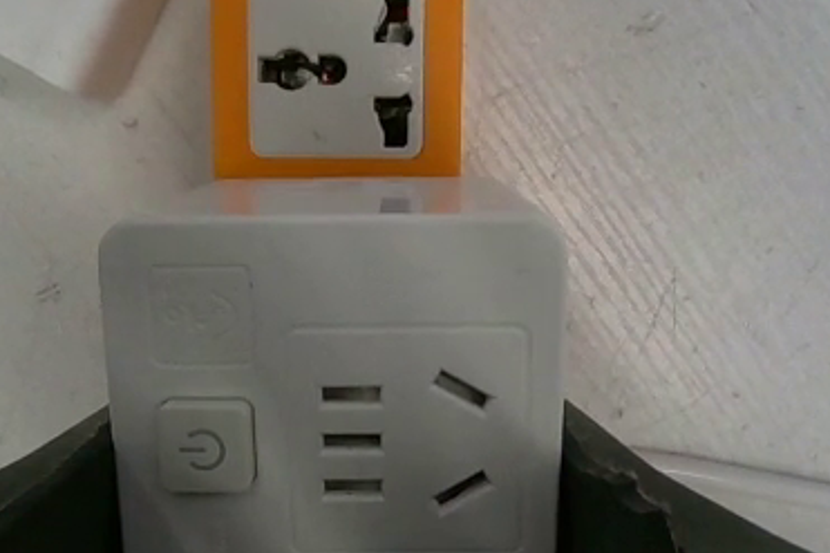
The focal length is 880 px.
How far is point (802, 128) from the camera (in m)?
0.20
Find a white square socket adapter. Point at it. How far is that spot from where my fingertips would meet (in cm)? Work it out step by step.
Where the fingertips would meet: at (348, 413), depth ≈ 14.9 cm
White square socket adapter: at (336, 348), depth ≈ 11.2 cm
Forward = object depth − fingertip depth = 11.2 − 14.9 = -3.7 cm
Right of the fingertips ≈ 0.0 cm
Down from the fingertips ≈ -1.2 cm
Straight-line distance = √(forward² + right² + down²) = √((-3.7)² + 0.0² + (-1.2)²) = 3.9 cm
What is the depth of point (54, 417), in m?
0.21
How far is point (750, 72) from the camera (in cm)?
19.5
